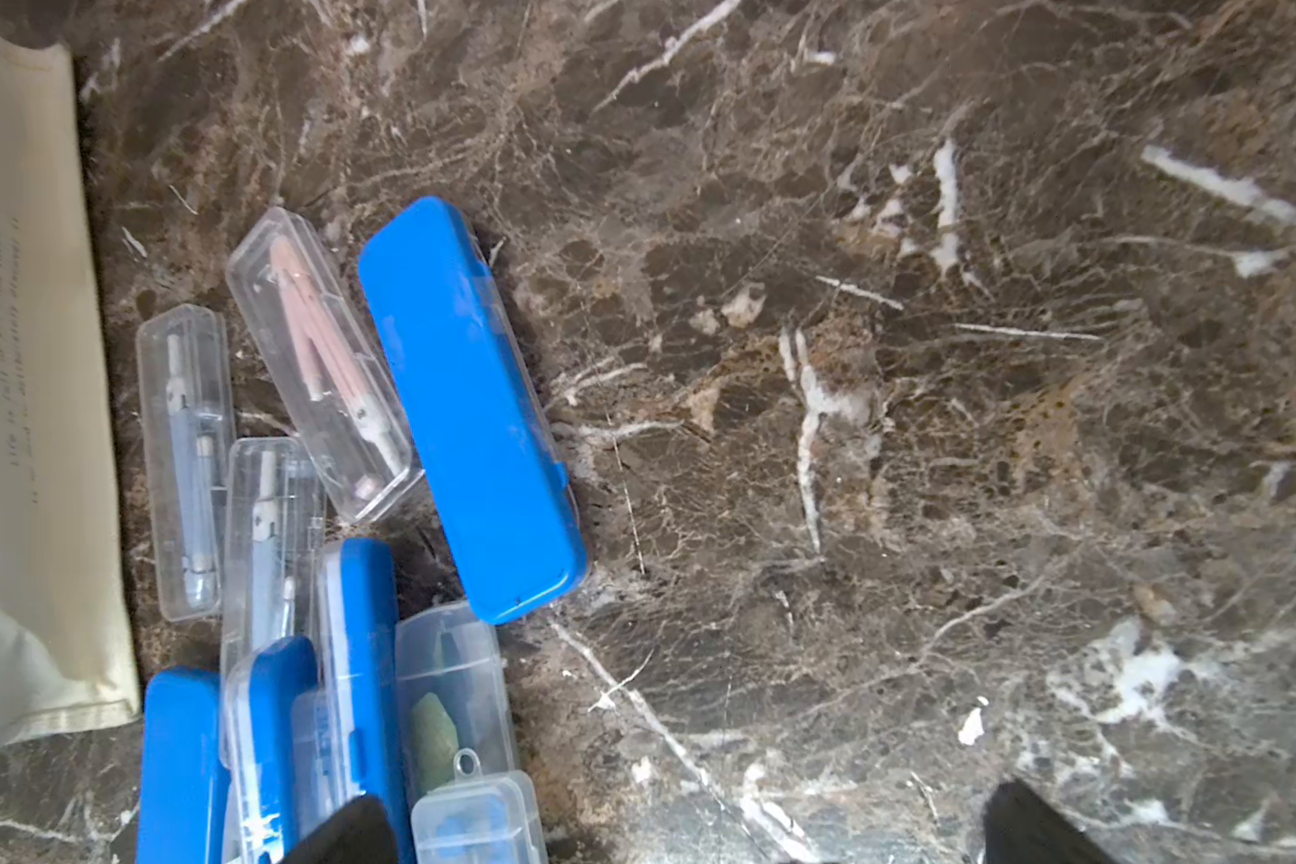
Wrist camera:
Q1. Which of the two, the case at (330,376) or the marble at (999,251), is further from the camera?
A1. Between the case at (330,376) and the marble at (999,251), the object deeper in the scene is the case.

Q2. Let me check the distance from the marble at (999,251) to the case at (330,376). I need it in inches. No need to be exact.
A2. The distance of the marble at (999,251) from the case at (330,376) is about 10 inches.

